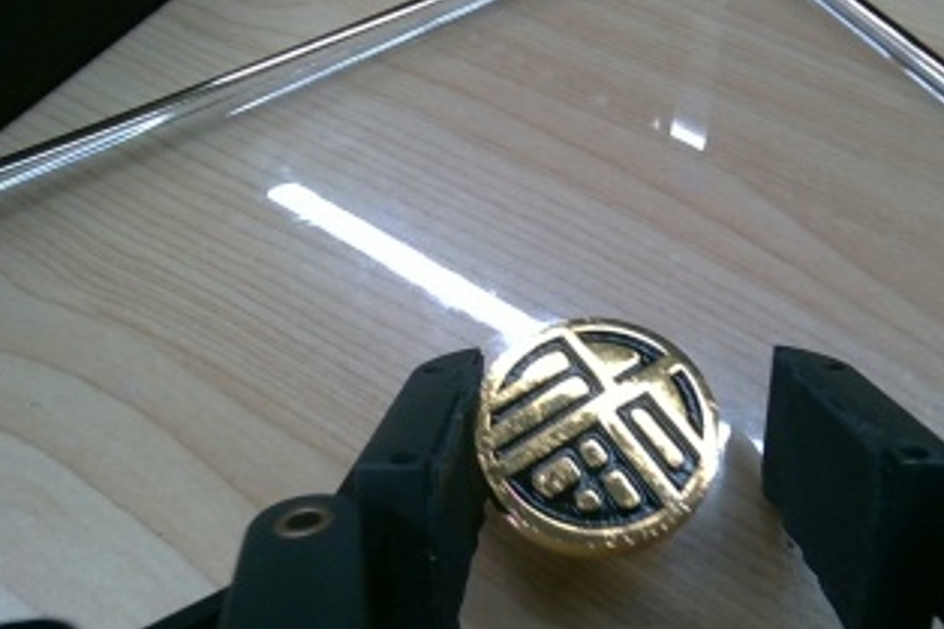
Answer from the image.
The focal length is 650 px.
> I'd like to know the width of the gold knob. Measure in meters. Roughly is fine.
0.03
